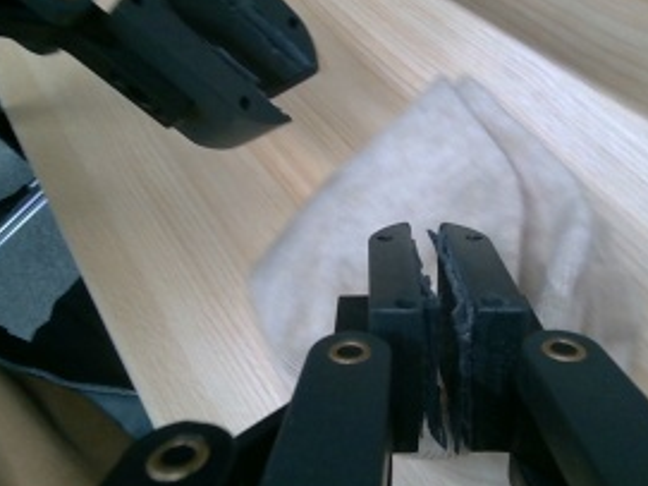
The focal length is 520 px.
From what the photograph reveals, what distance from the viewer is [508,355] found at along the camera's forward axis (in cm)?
6.5

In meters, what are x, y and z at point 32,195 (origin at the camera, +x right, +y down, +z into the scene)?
(-0.725, -0.121, 1.379)

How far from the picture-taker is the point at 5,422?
0.762 ft

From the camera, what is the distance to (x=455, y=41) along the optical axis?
0.18 m

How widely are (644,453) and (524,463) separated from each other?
0.02 metres

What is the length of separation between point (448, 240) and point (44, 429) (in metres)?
0.22

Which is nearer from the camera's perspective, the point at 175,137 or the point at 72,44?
the point at 72,44

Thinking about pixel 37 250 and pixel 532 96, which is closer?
pixel 532 96

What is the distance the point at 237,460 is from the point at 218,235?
149 millimetres

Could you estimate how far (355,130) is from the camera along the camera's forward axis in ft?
0.60

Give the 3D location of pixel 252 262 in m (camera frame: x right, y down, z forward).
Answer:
(-0.024, 0.007, 0.184)

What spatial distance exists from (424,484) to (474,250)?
8.5 cm

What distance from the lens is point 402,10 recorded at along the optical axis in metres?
0.19

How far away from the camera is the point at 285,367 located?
0.536 ft

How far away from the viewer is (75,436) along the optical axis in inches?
9.63

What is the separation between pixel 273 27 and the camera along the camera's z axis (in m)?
0.12
